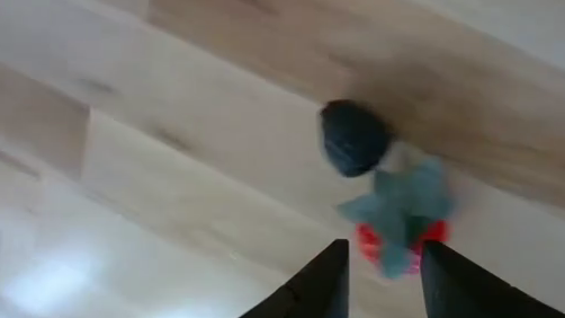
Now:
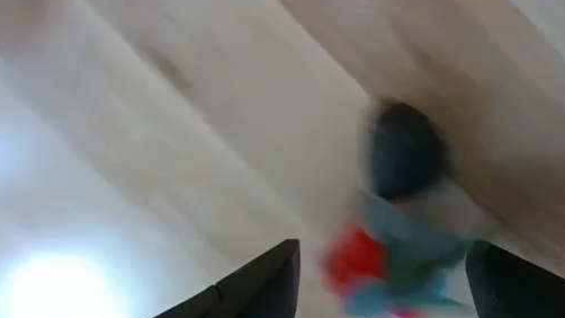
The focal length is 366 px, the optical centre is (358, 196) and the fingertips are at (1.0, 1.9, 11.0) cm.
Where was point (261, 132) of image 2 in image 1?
[254, 161]
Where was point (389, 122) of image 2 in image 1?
[331, 117]
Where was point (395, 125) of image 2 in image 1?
[335, 119]
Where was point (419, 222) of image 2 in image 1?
[386, 185]
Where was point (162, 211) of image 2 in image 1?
[207, 244]
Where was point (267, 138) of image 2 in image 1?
[259, 164]
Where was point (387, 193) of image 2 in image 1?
[352, 174]
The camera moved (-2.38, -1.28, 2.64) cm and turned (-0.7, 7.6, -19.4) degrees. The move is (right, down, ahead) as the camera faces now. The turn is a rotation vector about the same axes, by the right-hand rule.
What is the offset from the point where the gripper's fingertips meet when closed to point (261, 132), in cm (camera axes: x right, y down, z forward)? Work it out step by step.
Same point in image 1: (254, 161)
Lens distortion: small
With the camera's turn undone = (254, 161) rotated by (0.7, -7.6, 19.4) degrees = (219, 112)
Parallax in x = 219 - 261 = -42 px
Pixels from centre = 219 - 358 = -139 px
Depth = (focal length * move right - pixels from centre * move ahead) / parallax = (366 * (-2.38) - (-139) * 2.64) / (-42) = (-871.08 - (-366.96)) / (-42) = -504.12 / (-42) = 12.0 cm
Right of the camera = (x - centre x) * depth / focal length = (261 - 358) * 12.0 / 366 = -3.2 cm
Down from the camera = (y - centre y) * depth / focal length = (132 - 196) * 12.0 / 366 = -2.1 cm
Offset = (right, down, depth) - fingertips = (-3.2, -2.1, 12.0) - (1.0, 1.9, 11.0) = (-4.2, -4.0, 1.0) cm
Would closing now pinch that exact spot? no
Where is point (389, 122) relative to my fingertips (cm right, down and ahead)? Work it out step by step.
Same point in image 1: (331, 117)
Lens distortion: small
With the camera's turn undone = (331, 117) rotated by (0.7, -7.6, 19.4) degrees = (311, 98)
Parallax in x = 311 - 389 = -78 px
Pixels from centre = 311 - 358 = -47 px
Depth = (focal length * move right - pixels from centre * move ahead) / parallax = (366 * (-2.38) - (-47) * 2.64) / (-78) = (-871.08 - (-124.08)) / (-78) = -747 / (-78) = 9.6 cm
Right of the camera = (x - centre x) * depth / focal length = (389 - 358) * 9.6 / 366 = 0.8 cm
Down from the camera = (y - centre y) * depth / focal length = (122 - 196) * 9.6 / 366 = -1.9 cm
Offset = (right, down, depth) - fingertips = (0.8, -1.9, 9.6) - (1.0, 1.9, 11.0) = (-0.2, -3.8, -1.4) cm
Would closing now pinch that exact spot? no
